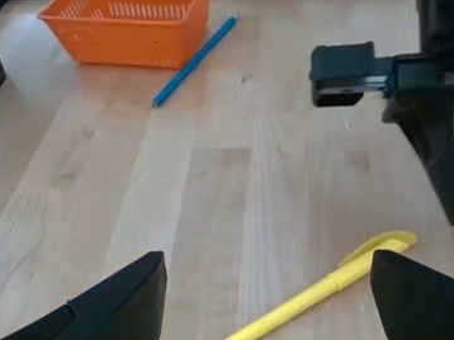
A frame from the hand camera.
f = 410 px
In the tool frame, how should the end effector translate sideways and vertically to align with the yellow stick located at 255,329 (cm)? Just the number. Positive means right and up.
[0.1, -9.6]
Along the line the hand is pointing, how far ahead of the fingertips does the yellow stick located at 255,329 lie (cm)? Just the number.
10.2
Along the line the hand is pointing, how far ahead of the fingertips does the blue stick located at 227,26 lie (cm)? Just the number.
39.8
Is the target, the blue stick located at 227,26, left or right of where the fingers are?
left
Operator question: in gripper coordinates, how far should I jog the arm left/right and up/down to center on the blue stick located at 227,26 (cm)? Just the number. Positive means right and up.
[-2.0, 8.2]
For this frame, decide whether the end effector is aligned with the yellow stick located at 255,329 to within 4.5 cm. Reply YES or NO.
NO
